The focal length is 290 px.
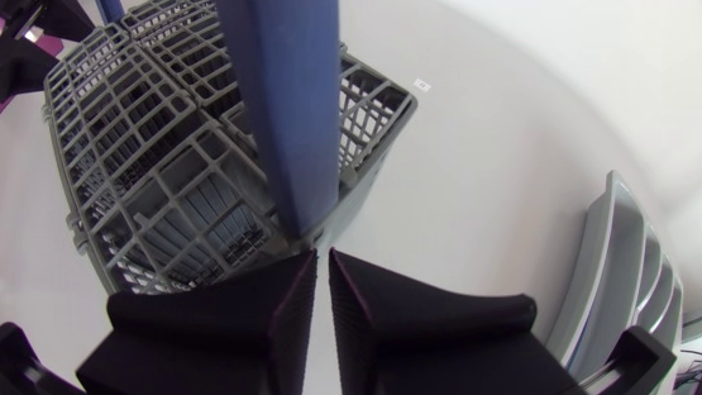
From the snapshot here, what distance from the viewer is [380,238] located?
0.222 m

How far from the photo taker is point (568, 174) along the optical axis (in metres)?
0.292

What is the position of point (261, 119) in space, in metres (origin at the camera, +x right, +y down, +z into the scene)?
(-0.021, -0.018, 0.063)

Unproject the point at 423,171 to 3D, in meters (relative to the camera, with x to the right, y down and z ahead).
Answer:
(0.066, -0.023, 0.255)

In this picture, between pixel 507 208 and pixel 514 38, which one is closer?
pixel 507 208

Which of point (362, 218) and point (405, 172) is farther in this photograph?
point (405, 172)

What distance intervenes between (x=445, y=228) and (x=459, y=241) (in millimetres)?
17

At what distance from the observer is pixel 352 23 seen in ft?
1.153

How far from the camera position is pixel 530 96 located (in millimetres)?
345

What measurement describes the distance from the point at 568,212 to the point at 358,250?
0.254 m

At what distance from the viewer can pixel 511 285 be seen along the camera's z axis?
0.220 metres

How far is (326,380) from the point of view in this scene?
0.170 m

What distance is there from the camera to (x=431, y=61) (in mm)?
335

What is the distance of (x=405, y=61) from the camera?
1.069 ft

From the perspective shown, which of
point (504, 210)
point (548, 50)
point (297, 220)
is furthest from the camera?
point (548, 50)

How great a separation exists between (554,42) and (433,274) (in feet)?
1.545

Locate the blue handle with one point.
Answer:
(281,82)

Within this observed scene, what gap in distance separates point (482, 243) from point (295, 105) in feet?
0.725
